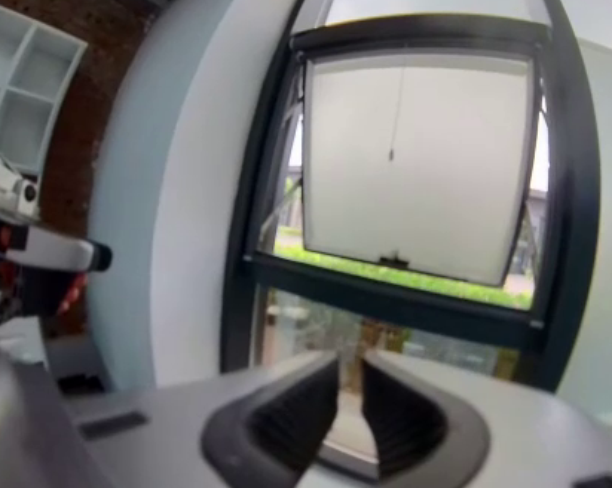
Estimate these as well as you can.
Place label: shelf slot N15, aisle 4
- I need to know if the surface at <278, 350> is closer than 180 centimeters to the camera.
- Yes
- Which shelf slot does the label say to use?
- The label says to use shelf slot N15.
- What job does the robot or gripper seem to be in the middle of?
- Possibly working with a window blind
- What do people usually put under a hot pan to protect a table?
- A trivet or heat-resistant mat
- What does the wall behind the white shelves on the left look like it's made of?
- It looks like reddish-brown brick.
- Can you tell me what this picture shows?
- A dark two-fingered gripper points toward a tall dark-framed window with a tilted-open section covered by a pale blind, with greenery outside and white shelves off to the left.
